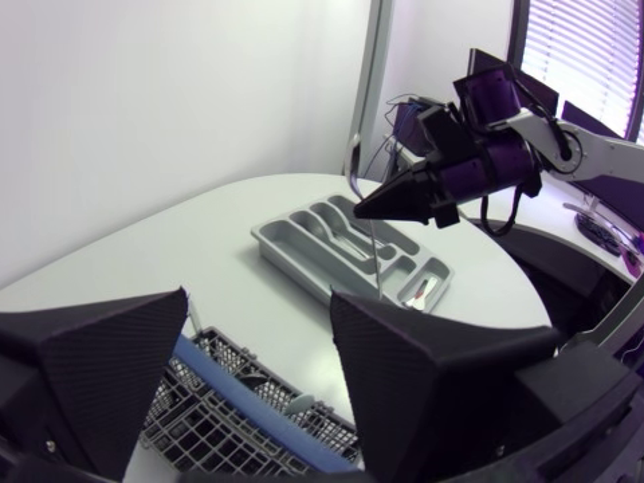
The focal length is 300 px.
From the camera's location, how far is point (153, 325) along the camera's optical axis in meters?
0.079

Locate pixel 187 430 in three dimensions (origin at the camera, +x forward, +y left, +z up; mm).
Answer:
(231, 120, -185)

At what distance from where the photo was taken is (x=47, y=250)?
1.481 ft

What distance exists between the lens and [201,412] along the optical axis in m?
0.239

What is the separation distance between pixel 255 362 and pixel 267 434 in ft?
0.459

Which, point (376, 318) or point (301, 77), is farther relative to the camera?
point (301, 77)

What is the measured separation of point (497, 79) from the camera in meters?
0.230

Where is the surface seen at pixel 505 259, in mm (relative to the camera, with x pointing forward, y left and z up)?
(765, -532, -61)

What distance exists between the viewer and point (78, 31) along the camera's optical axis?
0.310 metres

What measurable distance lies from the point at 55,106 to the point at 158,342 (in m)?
0.572

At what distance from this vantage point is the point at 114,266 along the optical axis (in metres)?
0.503

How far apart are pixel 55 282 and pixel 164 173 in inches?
14.69

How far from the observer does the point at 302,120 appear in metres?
1.028

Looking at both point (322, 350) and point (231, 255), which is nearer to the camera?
point (322, 350)

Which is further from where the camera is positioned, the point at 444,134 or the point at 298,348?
the point at 298,348

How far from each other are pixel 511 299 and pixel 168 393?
0.724 meters

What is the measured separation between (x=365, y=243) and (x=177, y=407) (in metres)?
0.521

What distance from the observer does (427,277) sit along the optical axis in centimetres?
64.4

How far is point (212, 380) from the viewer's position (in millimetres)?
179

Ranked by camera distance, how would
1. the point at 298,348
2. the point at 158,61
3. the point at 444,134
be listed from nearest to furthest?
the point at 444,134 → the point at 298,348 → the point at 158,61

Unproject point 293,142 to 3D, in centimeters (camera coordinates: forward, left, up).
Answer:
(104.3, 9.8, 35.1)

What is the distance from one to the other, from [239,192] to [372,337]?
0.785 m

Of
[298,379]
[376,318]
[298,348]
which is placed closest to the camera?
[376,318]
